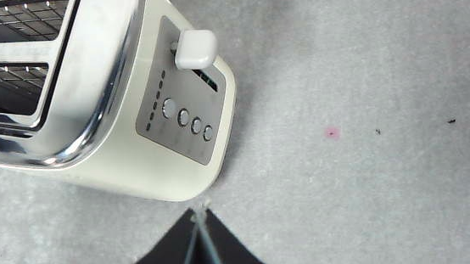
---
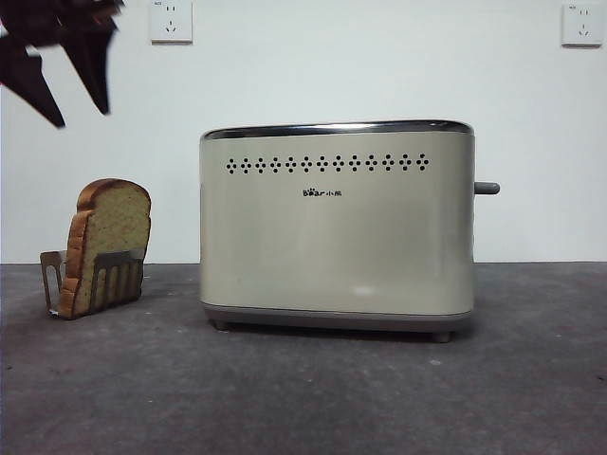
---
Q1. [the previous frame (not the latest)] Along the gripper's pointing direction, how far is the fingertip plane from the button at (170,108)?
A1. 148 mm

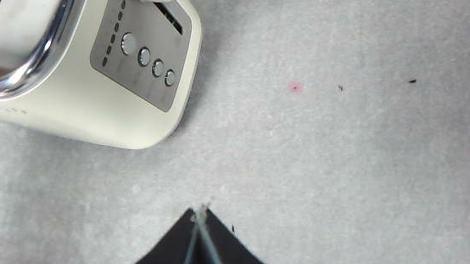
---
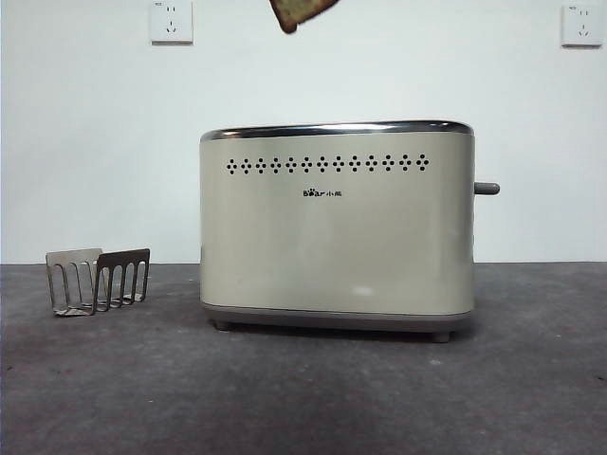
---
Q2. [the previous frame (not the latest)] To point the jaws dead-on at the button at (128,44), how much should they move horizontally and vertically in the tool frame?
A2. Left by 50 mm, up by 41 mm

